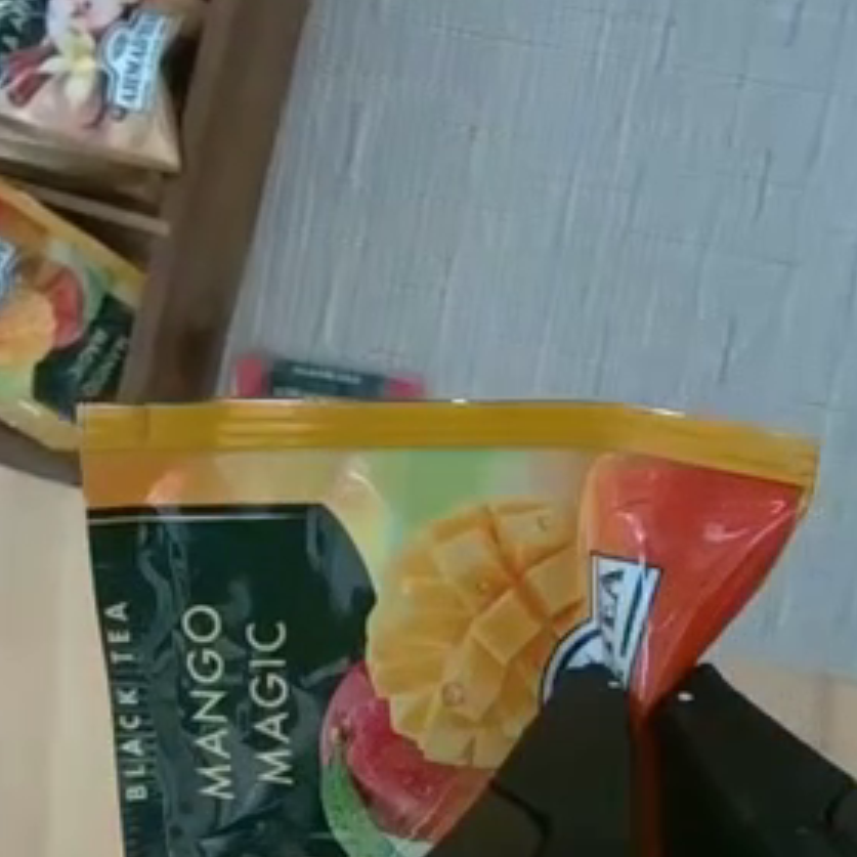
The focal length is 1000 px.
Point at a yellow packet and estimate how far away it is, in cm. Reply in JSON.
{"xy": [379, 557], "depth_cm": 10.7}
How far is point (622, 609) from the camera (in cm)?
10.2
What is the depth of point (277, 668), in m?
0.109
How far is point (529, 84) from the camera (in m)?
0.333
